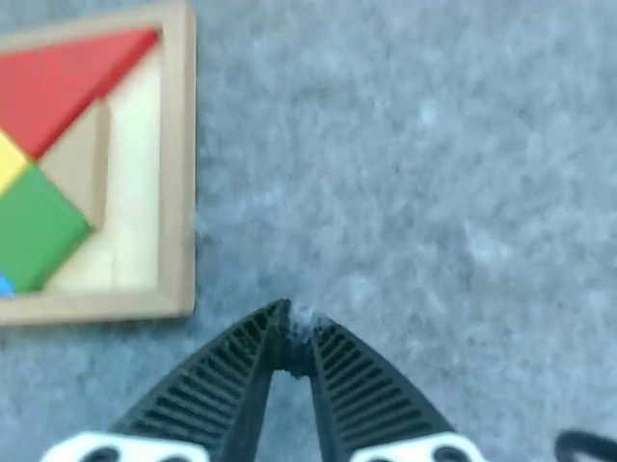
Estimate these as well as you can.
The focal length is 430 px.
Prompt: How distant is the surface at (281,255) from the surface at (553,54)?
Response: 11.3 centimeters

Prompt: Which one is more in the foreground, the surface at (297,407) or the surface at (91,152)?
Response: the surface at (297,407)

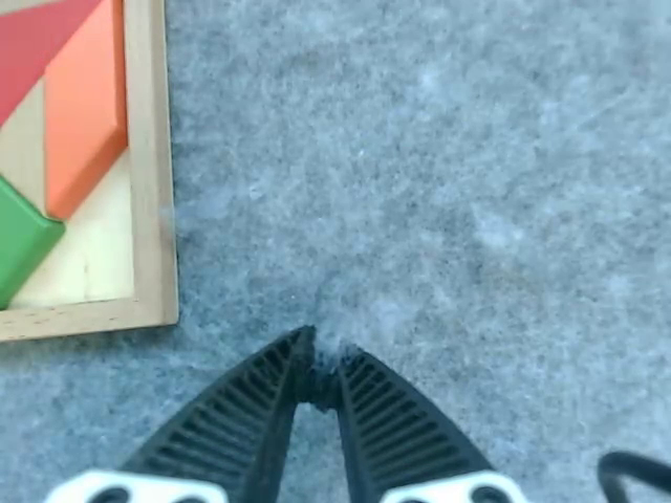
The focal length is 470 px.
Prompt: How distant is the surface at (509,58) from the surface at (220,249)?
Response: 10.2 centimeters

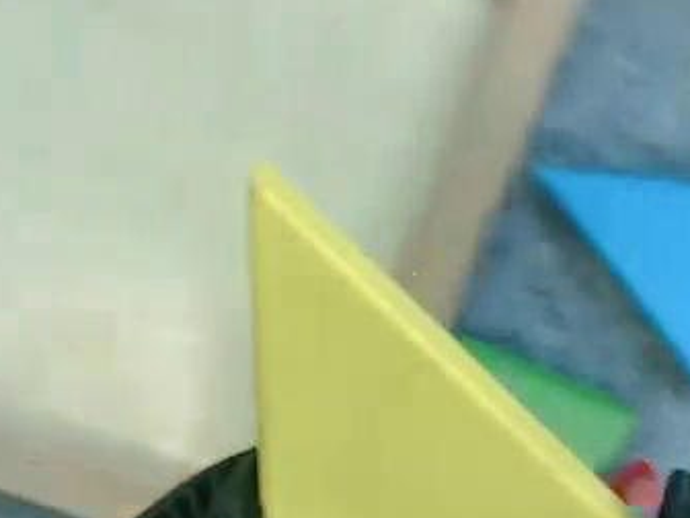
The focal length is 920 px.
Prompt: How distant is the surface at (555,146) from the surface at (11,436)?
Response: 10.4 centimeters

